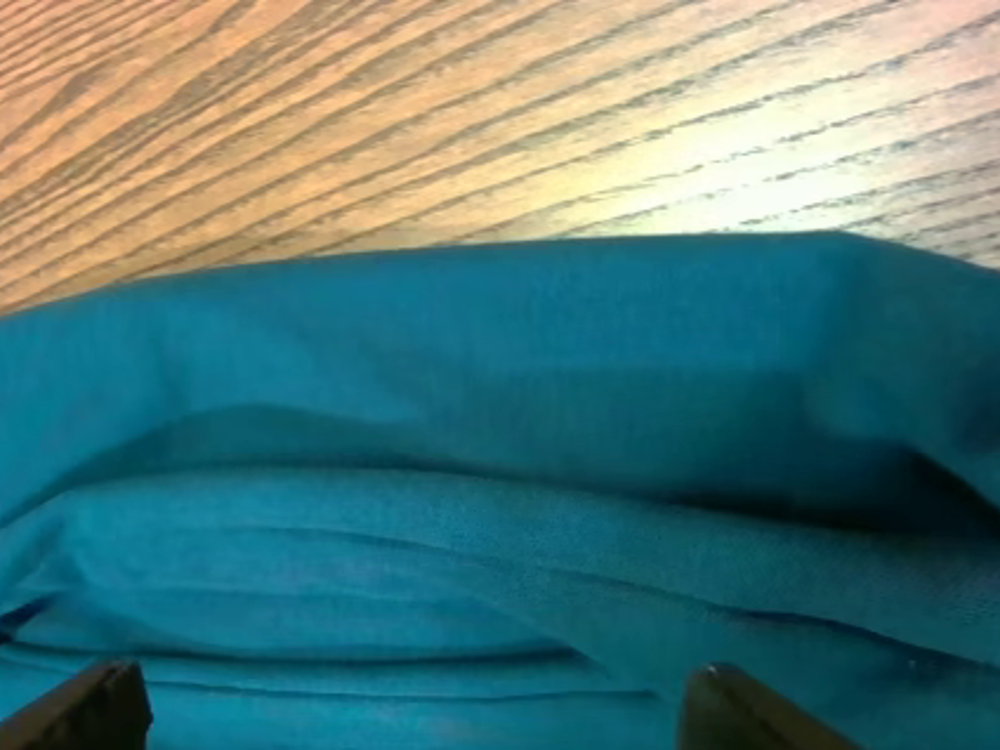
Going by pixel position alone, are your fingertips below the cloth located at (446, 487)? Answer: Yes.
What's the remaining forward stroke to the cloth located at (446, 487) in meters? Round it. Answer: Around 0.10 m to go.
